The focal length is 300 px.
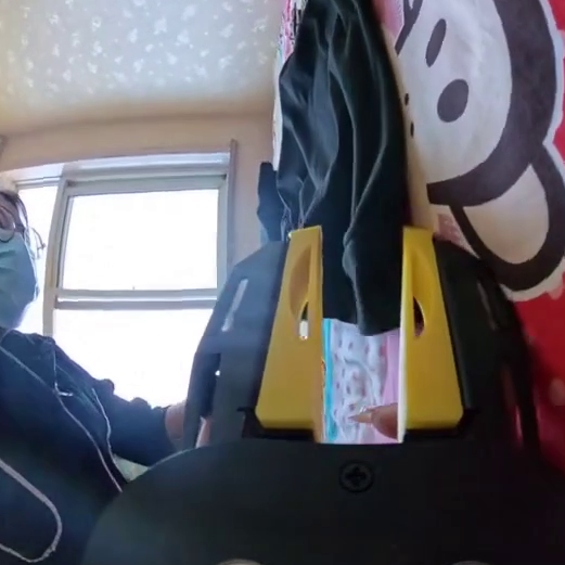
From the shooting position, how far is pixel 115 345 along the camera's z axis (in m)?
1.858

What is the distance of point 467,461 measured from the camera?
44mm

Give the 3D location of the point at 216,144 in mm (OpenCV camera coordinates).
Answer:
(-452, -849, 1795)

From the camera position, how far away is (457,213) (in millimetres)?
97

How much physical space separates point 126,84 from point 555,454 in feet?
6.855

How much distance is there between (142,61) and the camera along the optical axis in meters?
1.282

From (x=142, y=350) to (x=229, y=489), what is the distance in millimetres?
2043

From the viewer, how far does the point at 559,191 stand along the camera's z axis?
0.051 metres

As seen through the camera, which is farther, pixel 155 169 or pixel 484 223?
pixel 155 169

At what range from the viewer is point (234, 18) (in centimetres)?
105.1

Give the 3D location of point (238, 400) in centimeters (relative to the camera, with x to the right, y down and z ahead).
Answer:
(-1.1, 2.8, 7.1)

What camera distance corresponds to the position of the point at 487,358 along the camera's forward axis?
6.4 cm

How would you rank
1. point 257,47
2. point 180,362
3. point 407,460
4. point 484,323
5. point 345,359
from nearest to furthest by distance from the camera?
1. point 407,460
2. point 484,323
3. point 345,359
4. point 257,47
5. point 180,362

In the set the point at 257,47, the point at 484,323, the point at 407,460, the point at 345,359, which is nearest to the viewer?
the point at 407,460

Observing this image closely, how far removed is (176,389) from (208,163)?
142.6cm

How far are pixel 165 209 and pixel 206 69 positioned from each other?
94.5 cm

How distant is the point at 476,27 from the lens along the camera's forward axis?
6.5cm

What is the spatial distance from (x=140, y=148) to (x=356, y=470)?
7.207ft

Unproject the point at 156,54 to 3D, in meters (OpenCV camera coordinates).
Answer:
(-0.728, -1.123, 1.245)

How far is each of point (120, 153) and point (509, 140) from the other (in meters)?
2.243

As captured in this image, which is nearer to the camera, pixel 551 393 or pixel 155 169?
pixel 551 393

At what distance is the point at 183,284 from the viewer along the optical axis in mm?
1906

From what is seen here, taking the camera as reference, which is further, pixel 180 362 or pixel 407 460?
pixel 180 362
